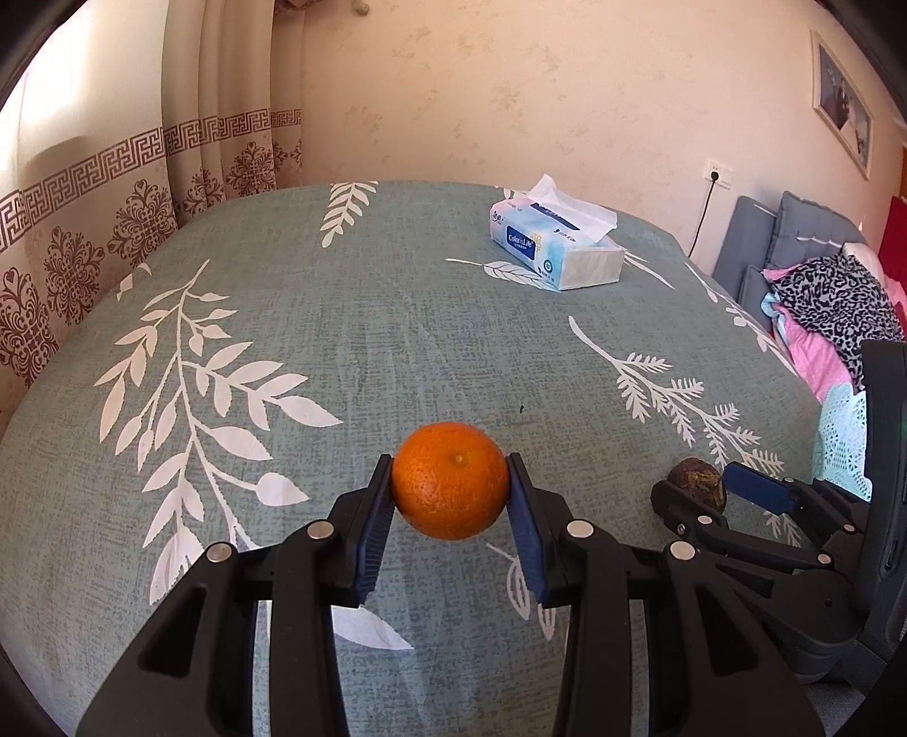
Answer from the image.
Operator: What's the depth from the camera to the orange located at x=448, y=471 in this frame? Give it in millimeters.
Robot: Roughly 101 millimeters from the viewpoint.
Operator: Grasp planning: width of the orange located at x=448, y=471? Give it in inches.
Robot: 1.4 inches
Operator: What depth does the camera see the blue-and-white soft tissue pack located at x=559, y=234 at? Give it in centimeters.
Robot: Maybe 29.0 centimeters.
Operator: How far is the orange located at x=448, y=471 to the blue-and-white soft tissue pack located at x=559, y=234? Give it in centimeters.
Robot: They're about 26.6 centimeters apart.
